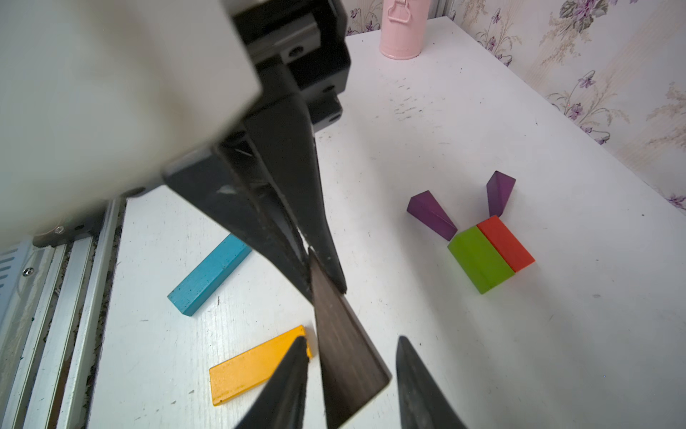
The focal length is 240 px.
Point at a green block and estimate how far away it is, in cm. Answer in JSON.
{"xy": [487, 269], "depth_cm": 25.0}
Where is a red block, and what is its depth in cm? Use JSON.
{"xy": [506, 243], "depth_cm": 26.3}
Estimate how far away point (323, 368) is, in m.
0.088
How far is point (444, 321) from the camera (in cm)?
25.1
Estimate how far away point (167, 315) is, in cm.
26.0
